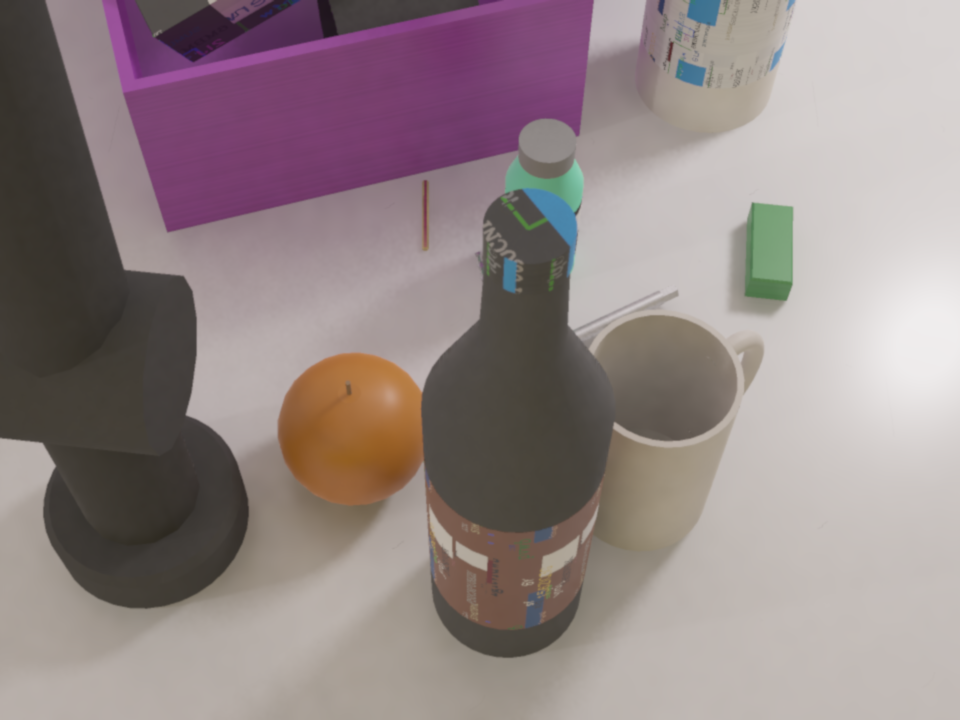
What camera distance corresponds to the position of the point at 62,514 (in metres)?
0.659

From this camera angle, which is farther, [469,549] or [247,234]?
[247,234]

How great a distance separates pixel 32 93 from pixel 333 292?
14.11 inches

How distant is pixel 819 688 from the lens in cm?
65.2

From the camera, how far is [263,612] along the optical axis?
67.0cm

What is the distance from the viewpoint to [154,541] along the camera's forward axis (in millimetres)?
651

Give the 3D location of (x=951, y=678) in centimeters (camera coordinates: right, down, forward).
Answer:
(23.2, 15.6, 65.5)

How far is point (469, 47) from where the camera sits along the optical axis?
0.740 meters

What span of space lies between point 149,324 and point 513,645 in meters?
0.244

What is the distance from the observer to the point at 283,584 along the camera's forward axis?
678 millimetres

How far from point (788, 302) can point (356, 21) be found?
0.298 metres

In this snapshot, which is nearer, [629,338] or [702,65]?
[629,338]

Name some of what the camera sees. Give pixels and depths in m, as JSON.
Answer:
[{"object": "block", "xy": [769, 251], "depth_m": 0.767}, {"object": "mug", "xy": [667, 401], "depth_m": 0.692}]

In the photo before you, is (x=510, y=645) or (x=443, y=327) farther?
(x=443, y=327)

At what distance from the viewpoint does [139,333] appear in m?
0.517

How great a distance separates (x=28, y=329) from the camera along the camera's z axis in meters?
0.495

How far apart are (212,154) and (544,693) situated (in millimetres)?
347

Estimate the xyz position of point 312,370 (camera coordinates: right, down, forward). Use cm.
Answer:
(-8.4, 0.5, 67.1)
